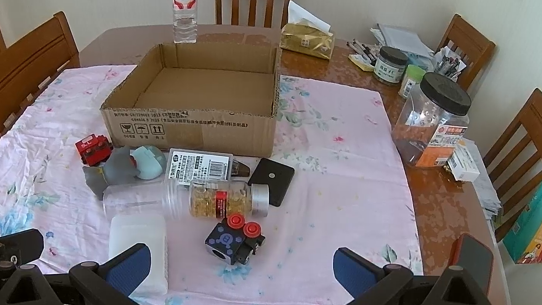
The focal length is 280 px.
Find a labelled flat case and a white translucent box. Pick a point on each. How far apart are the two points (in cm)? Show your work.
Labelled flat case: pixel (201, 164), depth ≈ 37.1 cm
White translucent box: pixel (138, 231), depth ≈ 29.4 cm
Gap in the image plane ≈ 9.8 cm
Depth gap = 37.1 - 29.4 = 7.7 cm
Distance = √(gap in the image plane² + depth gap²) = √(9.8² + 7.7²) = 12.5 cm
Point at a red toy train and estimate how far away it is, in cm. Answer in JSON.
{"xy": [92, 149], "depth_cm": 37.6}
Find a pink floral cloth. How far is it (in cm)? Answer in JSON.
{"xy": [329, 169], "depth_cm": 40.5}
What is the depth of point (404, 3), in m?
1.09
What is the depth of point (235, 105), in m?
0.47
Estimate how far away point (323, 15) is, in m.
1.25
